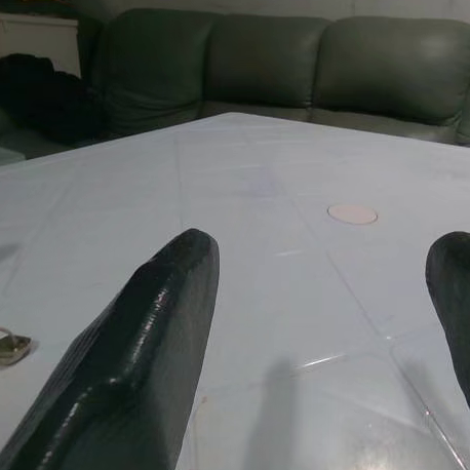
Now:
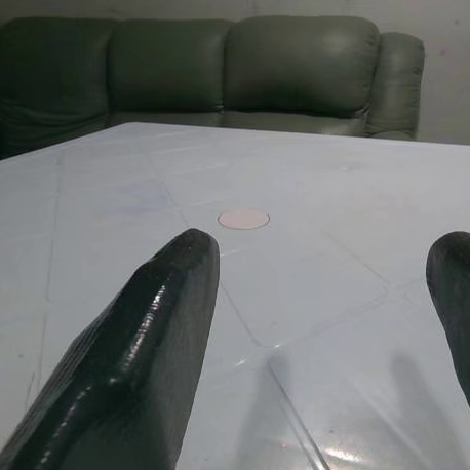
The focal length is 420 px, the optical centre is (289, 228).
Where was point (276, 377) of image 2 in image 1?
[404, 365]
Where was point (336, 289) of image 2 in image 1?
hidden
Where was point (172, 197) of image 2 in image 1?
[282, 186]
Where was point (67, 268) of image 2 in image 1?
hidden
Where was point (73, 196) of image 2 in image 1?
[192, 176]
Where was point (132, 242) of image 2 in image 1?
[252, 224]
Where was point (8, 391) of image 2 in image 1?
hidden
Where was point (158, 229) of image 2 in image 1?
[273, 214]
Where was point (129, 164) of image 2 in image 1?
[237, 151]
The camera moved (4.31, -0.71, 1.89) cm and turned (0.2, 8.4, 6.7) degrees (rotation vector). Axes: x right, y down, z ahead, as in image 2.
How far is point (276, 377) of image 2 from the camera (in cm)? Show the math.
Match in image 1: (404, 365)
Lens distortion: small
With the camera's turn undone = (404, 365) rotated by (-0.2, -8.4, -6.7) degrees = (355, 352)
Shift in x = 355 - 276 = 79 px
Pixels from centre = 355 - 289 = 66 px
Depth = (focal length * move right - pixels from centre * move ahead) / shift = (420 * 4.31 - 66 * 1.89) / 79 = (1810.2 - 124.74) / 79 = 1685.46 / 79 = 21.3 cm
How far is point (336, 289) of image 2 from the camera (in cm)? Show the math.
Match in image 1: hidden, so can't triangulate
Estimated depth ≈ 29.0 cm
